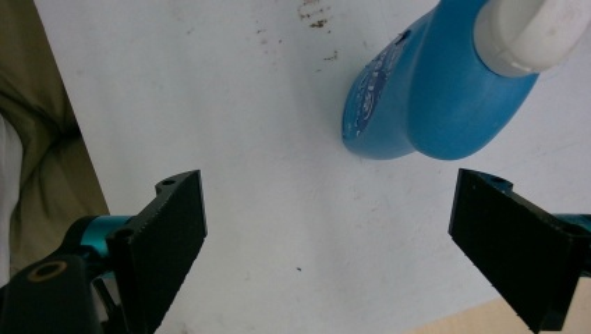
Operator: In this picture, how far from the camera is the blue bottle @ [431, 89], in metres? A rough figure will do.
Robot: approx. 0.13 metres
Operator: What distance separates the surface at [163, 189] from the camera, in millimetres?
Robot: approx. 86 millimetres
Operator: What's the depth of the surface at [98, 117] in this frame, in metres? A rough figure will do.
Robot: approx. 0.27 metres
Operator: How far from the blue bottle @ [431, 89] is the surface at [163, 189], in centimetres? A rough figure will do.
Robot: approx. 11 centimetres
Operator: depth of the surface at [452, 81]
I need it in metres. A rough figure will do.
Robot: approx. 0.12 metres
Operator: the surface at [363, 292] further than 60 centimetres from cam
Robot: no
